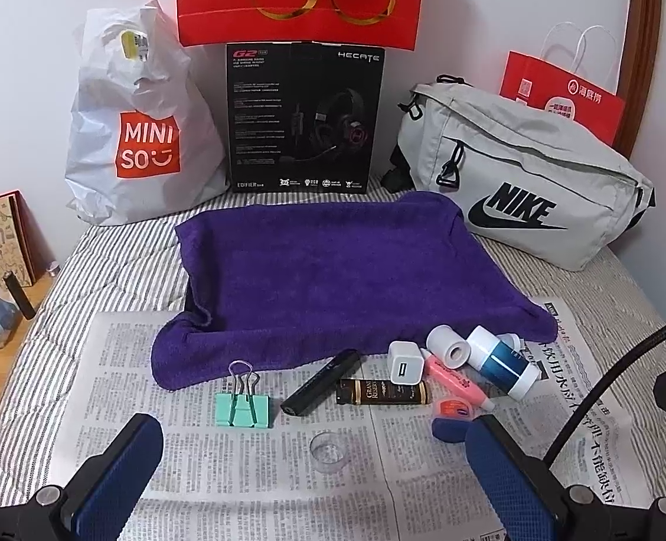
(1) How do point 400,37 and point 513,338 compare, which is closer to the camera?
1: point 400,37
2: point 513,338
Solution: 2: point 513,338
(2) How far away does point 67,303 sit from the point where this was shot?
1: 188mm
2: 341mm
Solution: 2: 341mm
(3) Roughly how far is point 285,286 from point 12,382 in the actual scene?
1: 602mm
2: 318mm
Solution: 2: 318mm
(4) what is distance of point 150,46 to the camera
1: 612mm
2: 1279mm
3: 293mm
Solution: 3: 293mm
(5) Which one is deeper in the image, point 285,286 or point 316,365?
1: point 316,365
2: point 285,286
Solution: 2: point 285,286
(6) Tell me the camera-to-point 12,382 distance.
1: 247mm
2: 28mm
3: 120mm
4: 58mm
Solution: 1: 247mm
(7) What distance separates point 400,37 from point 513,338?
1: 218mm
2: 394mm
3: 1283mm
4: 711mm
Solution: 2: 394mm
